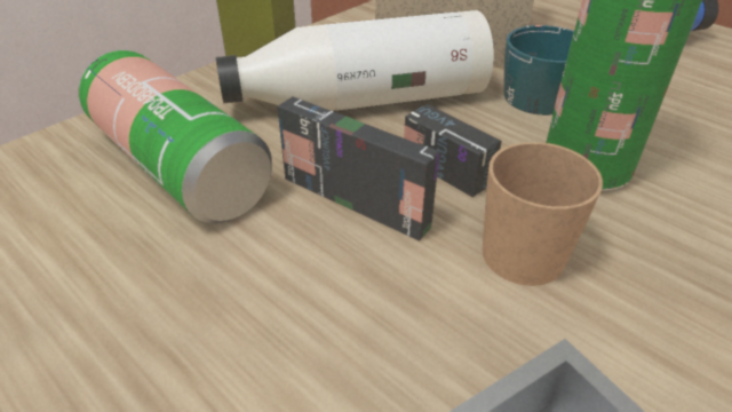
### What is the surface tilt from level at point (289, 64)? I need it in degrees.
Approximately 54°.

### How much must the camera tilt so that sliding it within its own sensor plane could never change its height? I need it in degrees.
Approximately 50°.

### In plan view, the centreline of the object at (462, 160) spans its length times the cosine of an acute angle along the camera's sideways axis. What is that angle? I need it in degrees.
Approximately 46°.

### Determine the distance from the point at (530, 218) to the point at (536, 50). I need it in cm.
Approximately 21.6cm.

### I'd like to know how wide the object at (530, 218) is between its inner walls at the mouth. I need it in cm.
Approximately 4.6cm.

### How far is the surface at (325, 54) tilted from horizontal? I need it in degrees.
Approximately 44°.

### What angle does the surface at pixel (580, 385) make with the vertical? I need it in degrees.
Approximately 0°.

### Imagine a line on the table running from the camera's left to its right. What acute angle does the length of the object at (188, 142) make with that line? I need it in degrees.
Approximately 47°.

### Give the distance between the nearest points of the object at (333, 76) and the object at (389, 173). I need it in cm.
Approximately 4.5cm.

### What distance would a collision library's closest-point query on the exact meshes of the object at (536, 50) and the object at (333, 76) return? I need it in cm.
Approximately 1.2cm.

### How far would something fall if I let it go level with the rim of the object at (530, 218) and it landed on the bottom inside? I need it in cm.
Approximately 4.5cm.

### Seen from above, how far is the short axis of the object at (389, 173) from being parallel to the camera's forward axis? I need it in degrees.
Approximately 35°.

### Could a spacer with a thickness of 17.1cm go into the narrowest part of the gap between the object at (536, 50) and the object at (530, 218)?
Nope.

